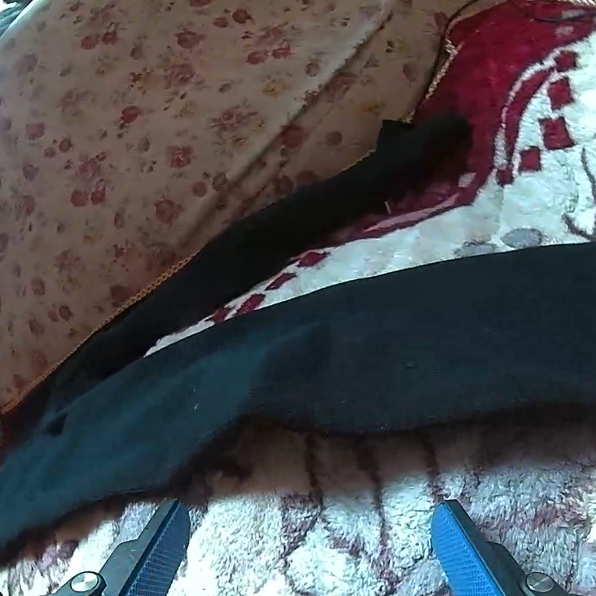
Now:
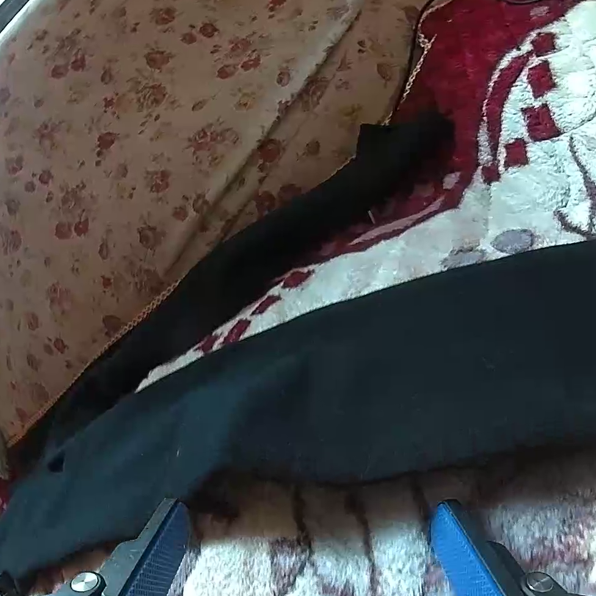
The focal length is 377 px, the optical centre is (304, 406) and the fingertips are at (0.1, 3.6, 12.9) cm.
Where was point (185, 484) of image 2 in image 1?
[197, 442]
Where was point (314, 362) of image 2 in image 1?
[336, 328]
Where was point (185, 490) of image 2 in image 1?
[197, 447]
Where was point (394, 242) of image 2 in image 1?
[409, 231]
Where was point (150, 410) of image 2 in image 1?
[159, 373]
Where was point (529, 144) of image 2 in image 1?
[543, 152]
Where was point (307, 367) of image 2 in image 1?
[330, 332]
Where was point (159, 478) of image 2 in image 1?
[168, 438]
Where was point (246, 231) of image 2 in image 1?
[263, 212]
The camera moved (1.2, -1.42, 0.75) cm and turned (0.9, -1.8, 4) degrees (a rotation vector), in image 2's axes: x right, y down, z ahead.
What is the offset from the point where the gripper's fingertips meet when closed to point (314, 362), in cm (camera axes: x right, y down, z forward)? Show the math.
In image 1: (336, 328)
Lens distortion: small
With the camera's turn undone = (336, 328) rotated by (-0.9, 1.8, -4) degrees = (343, 331)
Disparity in y = 331 − 362 = -31 px
Pixels from centre = 331 − 406 = -75 px
Depth = (focal length × move down − pixels from centre × move ahead) ÷ disparity = (377 × (-1.42) − (-75) × 0.75) ÷ (-31) = (-535.34 − (-56.25)) ÷ (-31) = -479.09 ÷ (-31) = 15.5 cm
Right of the camera = (x − centre x) × depth ÷ focal length = (314 − 304) × 15.5 ÷ 377 = 0.4 cm
Down from the camera = (y − centre y) × depth ÷ focal length = (362 − 406) × 15.5 ÷ 377 = -1.8 cm
Offset = (right, down, depth) − fingertips = (0.4, -1.8, 15.5) − (0.1, 3.6, 12.9) = (0.3, -5.4, 2.6) cm
Between the fingers? no
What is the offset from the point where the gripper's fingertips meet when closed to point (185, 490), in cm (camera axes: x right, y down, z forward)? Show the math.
In image 1: (197, 447)
Lens distortion: too large to triangulate
Depth ≈ 14.5 cm
Right of the camera ≈ -4.8 cm
Down from the camera ≈ 3.4 cm
Offset = (right, down, depth) − fingertips = (-4.8, 3.4, 14.5) − (0.1, 3.6, 12.9) = (-4.9, -0.2, 1.6) cm
Between the fingers? no
